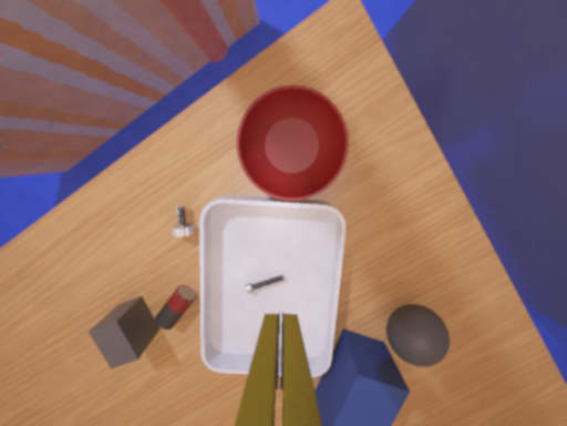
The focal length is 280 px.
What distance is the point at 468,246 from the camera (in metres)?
0.334

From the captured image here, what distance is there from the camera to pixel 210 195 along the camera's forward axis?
324mm

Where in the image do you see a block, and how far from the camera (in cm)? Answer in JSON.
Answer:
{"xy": [360, 384], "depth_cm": 28.5}

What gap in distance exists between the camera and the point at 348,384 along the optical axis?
0.974 ft

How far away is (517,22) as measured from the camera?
0.431 m

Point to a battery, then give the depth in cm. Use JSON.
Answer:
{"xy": [175, 307], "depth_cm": 32.7}

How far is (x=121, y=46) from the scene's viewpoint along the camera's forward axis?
609 mm

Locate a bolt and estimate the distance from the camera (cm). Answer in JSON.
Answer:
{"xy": [264, 283], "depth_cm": 33.5}

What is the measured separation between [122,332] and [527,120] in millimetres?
733

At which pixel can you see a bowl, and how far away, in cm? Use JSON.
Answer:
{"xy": [292, 142], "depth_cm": 30.6}

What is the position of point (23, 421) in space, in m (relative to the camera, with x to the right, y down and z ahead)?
(-0.372, 0.297, 0.398)

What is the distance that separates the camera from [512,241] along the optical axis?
2.662 feet

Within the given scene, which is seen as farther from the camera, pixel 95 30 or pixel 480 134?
pixel 480 134

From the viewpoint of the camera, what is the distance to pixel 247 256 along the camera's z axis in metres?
0.337

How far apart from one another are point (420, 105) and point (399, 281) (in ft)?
2.251

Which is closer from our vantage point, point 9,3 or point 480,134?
point 9,3

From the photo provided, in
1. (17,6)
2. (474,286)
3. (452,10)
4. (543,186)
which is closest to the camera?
(474,286)

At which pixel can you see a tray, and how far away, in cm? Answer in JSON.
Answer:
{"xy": [263, 256], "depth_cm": 33.6}

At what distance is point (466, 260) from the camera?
338mm

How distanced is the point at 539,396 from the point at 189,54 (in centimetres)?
104.6

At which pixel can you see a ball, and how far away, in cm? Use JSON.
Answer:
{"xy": [418, 335], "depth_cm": 29.4}

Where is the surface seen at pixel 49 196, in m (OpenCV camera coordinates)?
(-0.877, -0.060, 1.041)

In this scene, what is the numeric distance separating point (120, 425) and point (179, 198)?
348mm
